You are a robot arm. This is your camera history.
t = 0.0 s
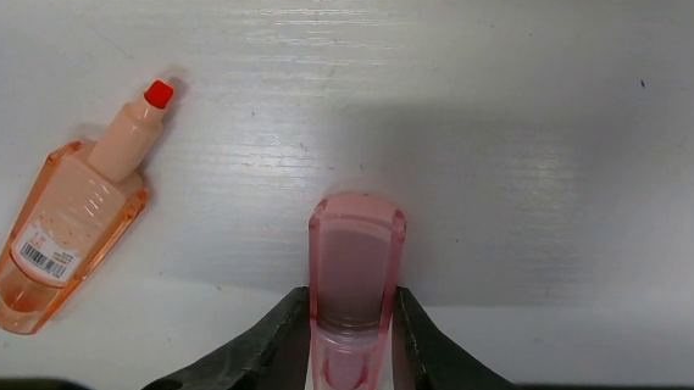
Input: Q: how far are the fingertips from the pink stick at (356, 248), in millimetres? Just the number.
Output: 25
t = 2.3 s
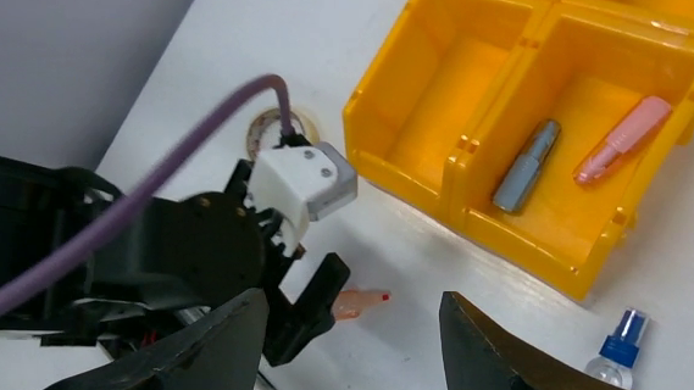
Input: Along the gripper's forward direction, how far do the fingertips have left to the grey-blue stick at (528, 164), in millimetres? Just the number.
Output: 220
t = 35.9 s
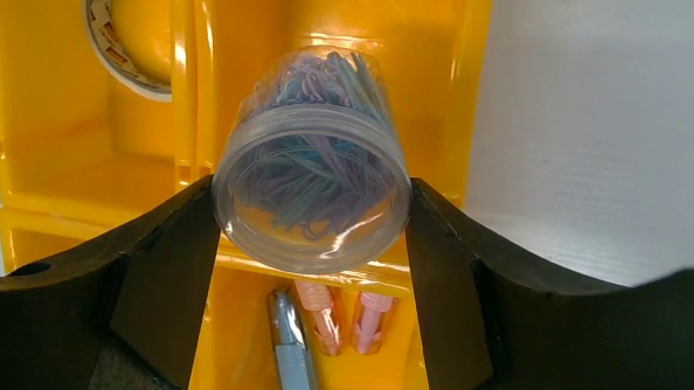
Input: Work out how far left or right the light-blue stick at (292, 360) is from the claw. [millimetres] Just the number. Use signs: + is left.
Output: 18
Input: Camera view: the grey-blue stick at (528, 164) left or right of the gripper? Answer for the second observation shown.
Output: right
